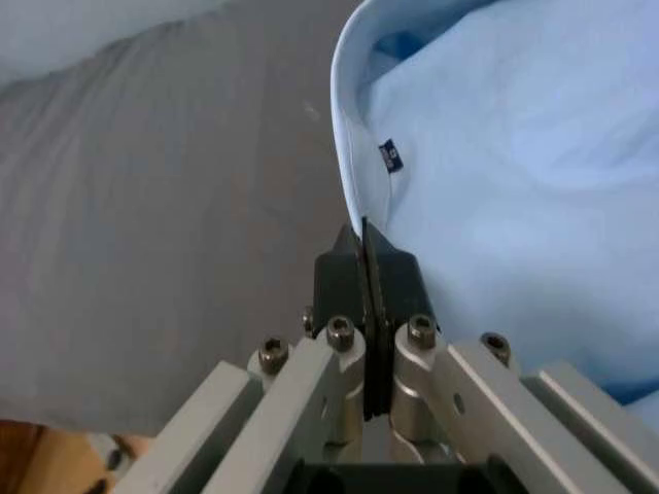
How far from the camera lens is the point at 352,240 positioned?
5.18 inches
